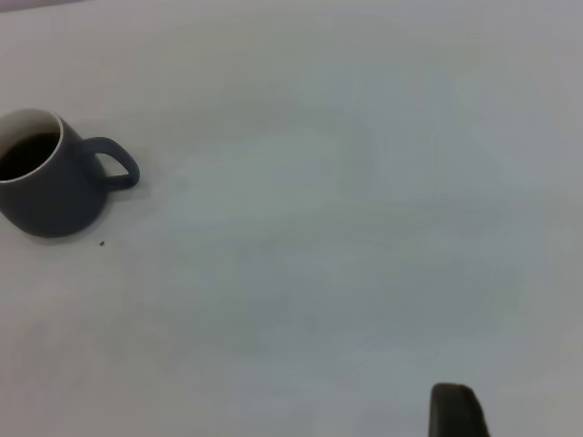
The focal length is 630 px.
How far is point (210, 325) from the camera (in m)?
0.511
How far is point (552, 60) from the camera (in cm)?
62.2
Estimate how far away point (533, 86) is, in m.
0.608
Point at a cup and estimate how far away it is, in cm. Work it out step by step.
Pixel: (58, 172)
Endpoints: (70, 127), (70, 235)
Span in pixels = 235 - 127 = 108 px
Real span ≈ 9.6 cm
Distance = focal length × real span / span in pixels = 630 × 9.6 / 108 = 56.0 cm
